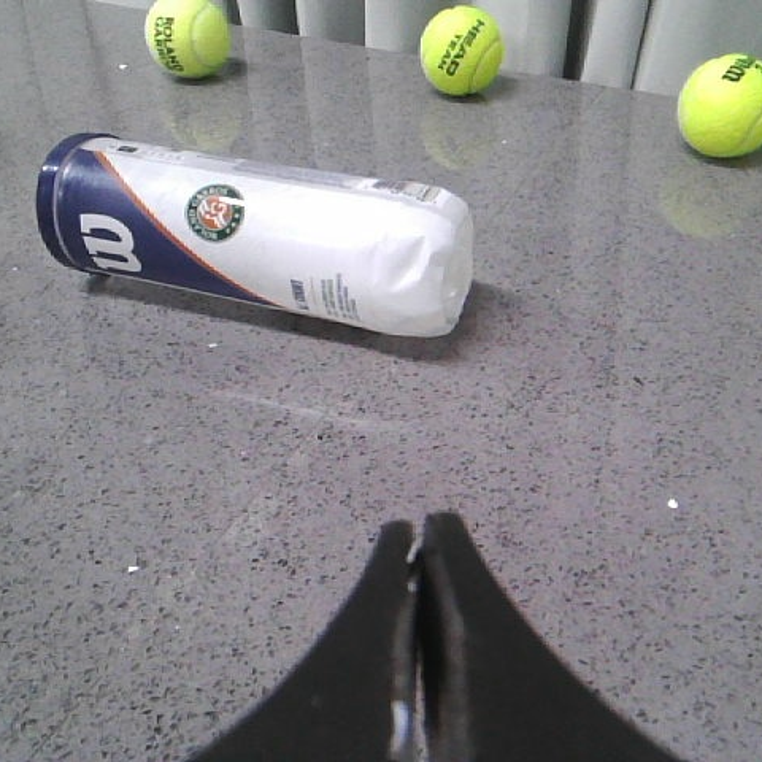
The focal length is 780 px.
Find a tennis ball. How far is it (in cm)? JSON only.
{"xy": [731, 110], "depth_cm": 51.0}
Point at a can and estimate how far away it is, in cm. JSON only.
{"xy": [367, 253], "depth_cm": 35.1}
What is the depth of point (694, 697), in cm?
25.3
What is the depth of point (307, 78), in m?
0.665
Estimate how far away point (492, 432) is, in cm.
34.5
